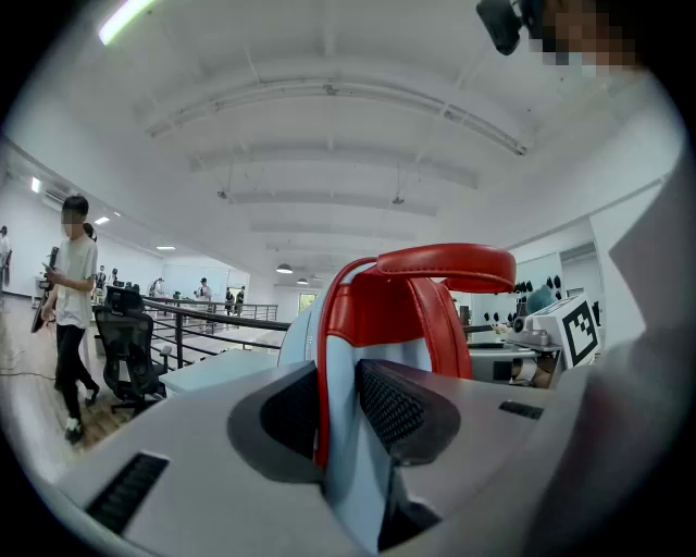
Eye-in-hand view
Q: Are the camera and the surface at (487, 178) separated by more than 1 m?
1: No
2: Yes
A: 2
Q: Which is nearer in depth, the surface at (260, 222) or the surface at (394, 148)?
1: the surface at (394, 148)
2: the surface at (260, 222)
A: 1
Q: Work out how far the surface at (328, 233) is from the camera's viewpoint.
1: 5.5 m
2: 2.6 m
A: 1
Q: Distance of the surface at (273, 247) from the lens?
1: 6.5 m
2: 3.4 m
3: 1.8 m
4: 12.4 m
A: 1
Q: If I'm looking through this camera, how far away is the surface at (440, 153)?
1: 3.4 m
2: 1.5 m
3: 2.3 m
A: 3
Q: How far is it from the surface at (368, 206) over to the surface at (260, 222)?
1: 11.2 m
2: 2.2 m
3: 6.5 m
4: 3.7 m
A: 4
Q: the depth at the surface at (368, 206)?
1: 1.1 m
2: 0.6 m
3: 4.1 m
4: 2.2 m
A: 3
Q: How far apart, point to point, are the surface at (394, 148) and the surface at (273, 247)?
1: 1.8 m
2: 5.8 m
3: 10.5 m
4: 3.2 m
A: 2
